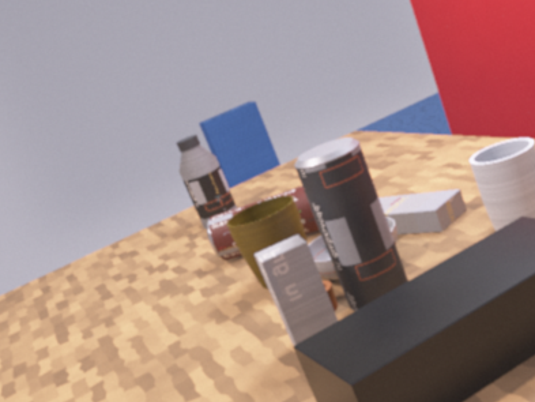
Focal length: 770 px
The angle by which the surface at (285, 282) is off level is 90 degrees.
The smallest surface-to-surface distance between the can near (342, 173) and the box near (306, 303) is 2 cm.
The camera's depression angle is 13 degrees.
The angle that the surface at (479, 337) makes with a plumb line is 0 degrees.
